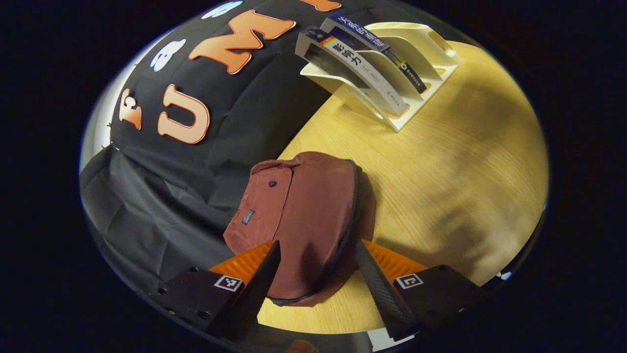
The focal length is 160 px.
By my estimate, point (410,86) is 19 cm from the camera.
As the crow flies, point (213,259) to point (339,63) is 87 cm.
The camera is separated from point (410,94) by 21 cm.
In terms of distance to the camera, between point (339,63) and point (212,237) the larger belongs to point (212,237).
The estimated distance from point (379,222) to point (410,94) is 27 cm.
Point (213,259) has a depth from the camera of 52 cm.
